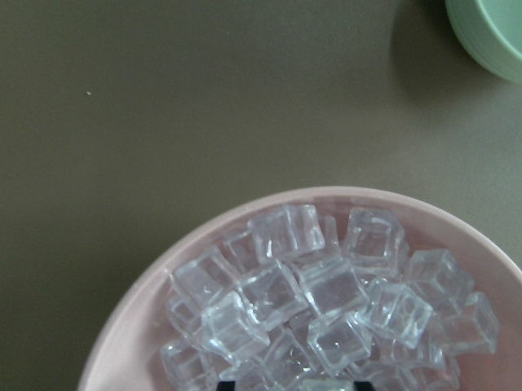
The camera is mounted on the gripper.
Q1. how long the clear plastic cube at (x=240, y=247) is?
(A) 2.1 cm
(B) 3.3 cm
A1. A

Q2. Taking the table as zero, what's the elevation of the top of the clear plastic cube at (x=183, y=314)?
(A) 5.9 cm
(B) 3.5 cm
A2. A

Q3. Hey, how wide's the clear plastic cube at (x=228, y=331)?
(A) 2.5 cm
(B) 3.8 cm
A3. A

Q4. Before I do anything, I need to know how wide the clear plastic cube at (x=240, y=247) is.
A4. 1.4 cm

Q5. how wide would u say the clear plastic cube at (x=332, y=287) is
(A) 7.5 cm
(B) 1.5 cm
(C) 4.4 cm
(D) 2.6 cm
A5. D

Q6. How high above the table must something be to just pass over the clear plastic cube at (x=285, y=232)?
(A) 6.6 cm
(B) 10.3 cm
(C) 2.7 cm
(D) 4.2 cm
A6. A

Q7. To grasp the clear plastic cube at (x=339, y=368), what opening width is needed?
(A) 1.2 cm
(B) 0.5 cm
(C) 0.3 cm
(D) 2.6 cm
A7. D

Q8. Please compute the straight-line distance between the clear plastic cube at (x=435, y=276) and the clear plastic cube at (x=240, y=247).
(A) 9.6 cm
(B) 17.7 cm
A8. A

